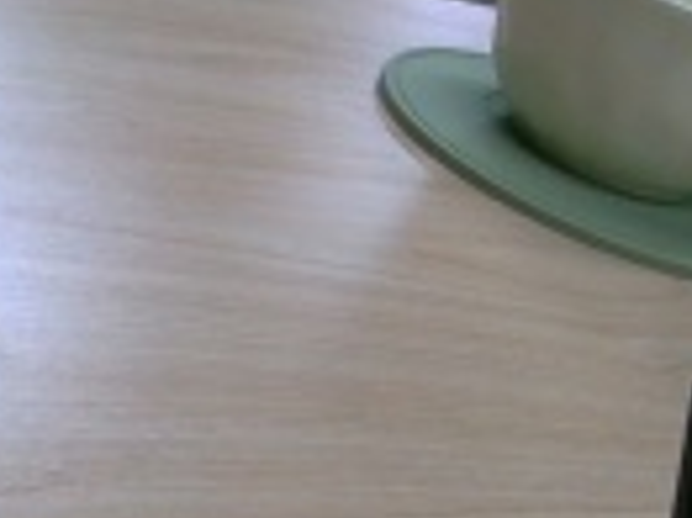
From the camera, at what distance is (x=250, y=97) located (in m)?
0.376

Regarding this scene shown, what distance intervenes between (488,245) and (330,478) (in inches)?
5.45

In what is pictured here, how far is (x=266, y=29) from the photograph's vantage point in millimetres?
441

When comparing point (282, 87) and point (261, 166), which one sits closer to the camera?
point (261, 166)

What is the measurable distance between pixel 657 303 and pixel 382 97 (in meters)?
0.123

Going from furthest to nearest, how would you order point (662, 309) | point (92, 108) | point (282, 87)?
point (282, 87) → point (662, 309) → point (92, 108)

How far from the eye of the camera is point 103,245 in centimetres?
26.1

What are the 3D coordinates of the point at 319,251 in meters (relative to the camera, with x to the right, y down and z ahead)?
(-0.008, -0.002, 0.301)

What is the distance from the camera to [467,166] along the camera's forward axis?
38.2cm

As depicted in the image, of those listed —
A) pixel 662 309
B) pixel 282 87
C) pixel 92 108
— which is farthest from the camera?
pixel 282 87

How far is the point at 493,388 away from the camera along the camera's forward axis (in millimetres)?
275

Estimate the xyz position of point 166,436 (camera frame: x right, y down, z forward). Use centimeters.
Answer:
(-3.4, 3.3, 21.2)

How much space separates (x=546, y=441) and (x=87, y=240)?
0.367 feet

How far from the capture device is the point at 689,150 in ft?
1.265

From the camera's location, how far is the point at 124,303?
0.243 meters

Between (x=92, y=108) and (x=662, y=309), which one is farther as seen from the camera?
(x=662, y=309)

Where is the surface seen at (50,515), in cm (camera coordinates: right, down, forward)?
(-4.8, 4.2, 18.1)

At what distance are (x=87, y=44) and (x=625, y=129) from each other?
0.556 ft

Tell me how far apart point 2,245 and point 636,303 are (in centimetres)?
18.8

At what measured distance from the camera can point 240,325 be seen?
0.836ft

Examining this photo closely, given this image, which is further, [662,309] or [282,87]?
[282,87]

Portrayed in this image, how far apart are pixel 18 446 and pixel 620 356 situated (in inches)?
6.89

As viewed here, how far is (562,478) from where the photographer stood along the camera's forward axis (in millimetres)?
253
